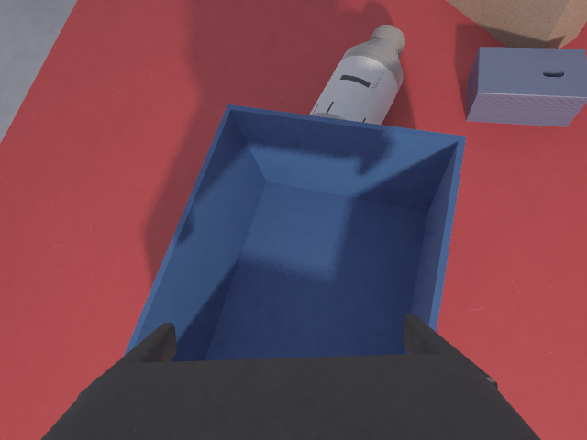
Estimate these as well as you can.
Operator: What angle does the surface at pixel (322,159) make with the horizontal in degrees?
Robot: 90 deg
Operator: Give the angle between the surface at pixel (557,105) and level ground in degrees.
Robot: 90 deg
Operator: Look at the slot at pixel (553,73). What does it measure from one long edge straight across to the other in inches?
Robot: 0.3 inches
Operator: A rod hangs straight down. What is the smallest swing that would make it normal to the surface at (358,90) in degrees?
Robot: 14 deg
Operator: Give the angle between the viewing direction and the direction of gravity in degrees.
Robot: 24 deg
